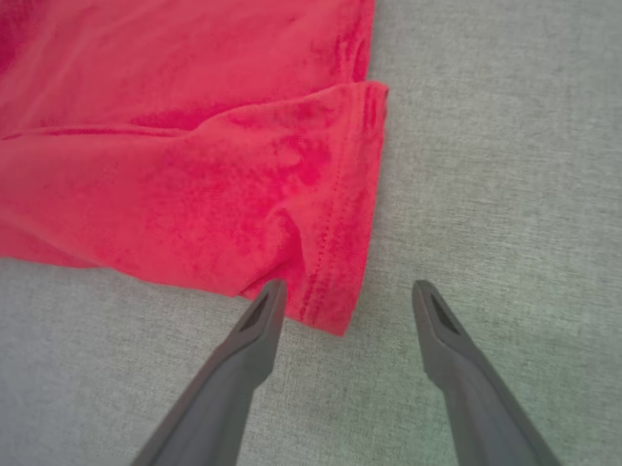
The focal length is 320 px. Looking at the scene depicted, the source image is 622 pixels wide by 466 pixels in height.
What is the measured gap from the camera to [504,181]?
0.421 feet

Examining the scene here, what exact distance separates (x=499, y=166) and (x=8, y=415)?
0.926ft

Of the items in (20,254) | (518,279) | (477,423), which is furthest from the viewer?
(20,254)

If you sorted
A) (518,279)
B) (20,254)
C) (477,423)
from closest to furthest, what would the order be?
(477,423)
(518,279)
(20,254)

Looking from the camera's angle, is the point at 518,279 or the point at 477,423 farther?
the point at 518,279

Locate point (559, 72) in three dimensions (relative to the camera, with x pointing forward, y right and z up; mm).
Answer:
(134, 116, 76)

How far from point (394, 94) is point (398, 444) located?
0.153 meters

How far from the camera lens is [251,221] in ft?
0.436

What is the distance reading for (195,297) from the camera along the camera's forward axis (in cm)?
15.2

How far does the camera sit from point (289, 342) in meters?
0.137

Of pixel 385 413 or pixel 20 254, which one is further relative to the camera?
pixel 20 254

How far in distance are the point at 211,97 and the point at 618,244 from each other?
7.44 inches

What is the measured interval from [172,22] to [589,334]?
0.242m

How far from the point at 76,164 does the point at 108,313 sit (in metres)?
0.073

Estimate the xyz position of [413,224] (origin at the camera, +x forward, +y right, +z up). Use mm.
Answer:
(133, 44, 3)

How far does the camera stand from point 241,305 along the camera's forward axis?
14.5 cm

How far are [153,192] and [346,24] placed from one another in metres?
0.115

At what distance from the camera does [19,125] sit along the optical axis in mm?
189

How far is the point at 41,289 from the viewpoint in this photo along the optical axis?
0.179m

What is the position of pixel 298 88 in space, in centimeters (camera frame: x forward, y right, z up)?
(14.5, -0.6, 6.5)

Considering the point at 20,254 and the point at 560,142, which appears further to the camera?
the point at 20,254

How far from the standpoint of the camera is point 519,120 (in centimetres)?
13.3

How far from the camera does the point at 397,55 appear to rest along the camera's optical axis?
155 mm
